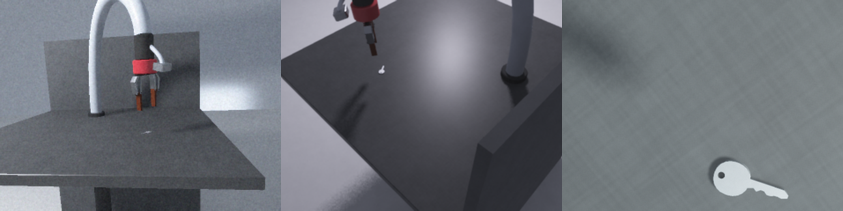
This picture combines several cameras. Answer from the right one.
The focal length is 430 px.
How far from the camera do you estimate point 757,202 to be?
236mm

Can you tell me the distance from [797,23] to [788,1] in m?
0.01

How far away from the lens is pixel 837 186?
0.23 m

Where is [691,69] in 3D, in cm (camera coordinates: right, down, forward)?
(-0.5, -1.9, 22.6)

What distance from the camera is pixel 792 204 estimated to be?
0.23m

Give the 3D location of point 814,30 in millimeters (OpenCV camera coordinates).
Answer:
(55, -38, 211)

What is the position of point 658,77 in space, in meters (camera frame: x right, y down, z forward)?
(-0.023, -0.015, 0.230)

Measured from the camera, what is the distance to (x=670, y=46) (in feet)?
0.74

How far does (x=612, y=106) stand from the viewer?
0.782ft

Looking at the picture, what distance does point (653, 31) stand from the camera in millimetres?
226

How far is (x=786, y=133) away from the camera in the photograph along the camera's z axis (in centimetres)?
22.5

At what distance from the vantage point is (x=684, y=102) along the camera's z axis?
231 millimetres

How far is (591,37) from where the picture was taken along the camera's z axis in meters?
0.23
